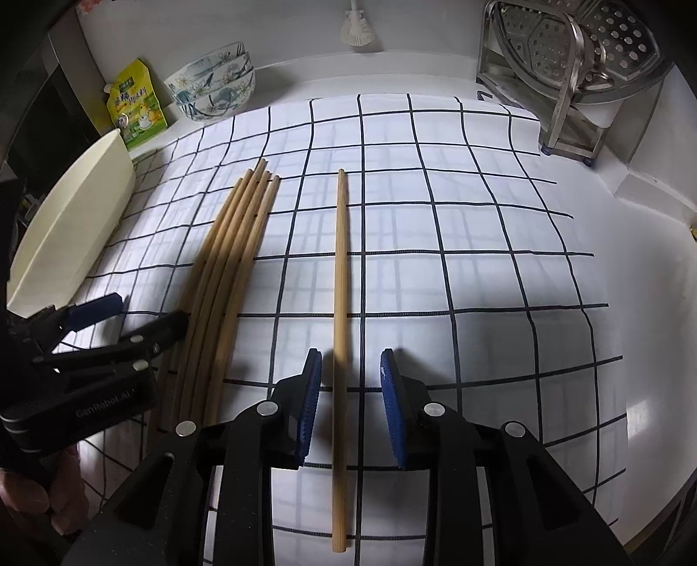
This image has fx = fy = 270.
### How far is the spot at pixel <326, 141> from where the picture was taken (centimeters)?
21.3 centimetres

### Order the spot at pixel <516, 113> and the spot at pixel <488, 255> by distance to the camera: which is closest?
the spot at pixel <488, 255>

### Of the spot at pixel <327, 525> and the spot at pixel <197, 98>, which has the smaller depth?
the spot at pixel <327, 525>

### how far the spot at pixel <327, 525> from the spot at pixel <269, 216>
[centimeters]
19.3 centimetres

### What's the depth of the spot at pixel <269, 216> in this frame (centimeters)?
17.9 centimetres

### Looking at this photo, what's the depth of the spot at pixel <420, 169> (centimeters)?
18.4 centimetres

